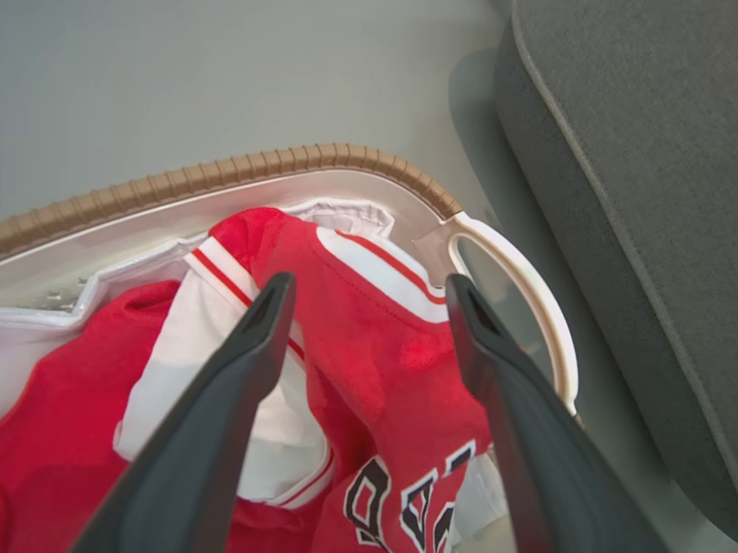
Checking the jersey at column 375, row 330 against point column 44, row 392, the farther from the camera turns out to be point column 44, row 392.
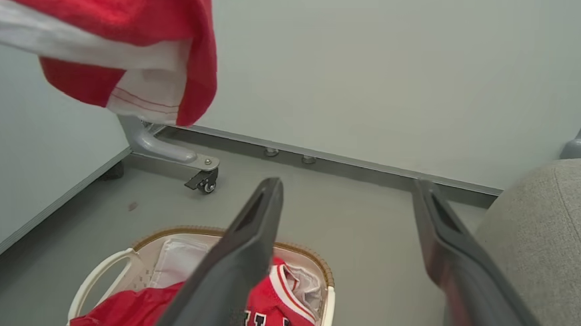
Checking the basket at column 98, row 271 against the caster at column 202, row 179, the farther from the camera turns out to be the caster.
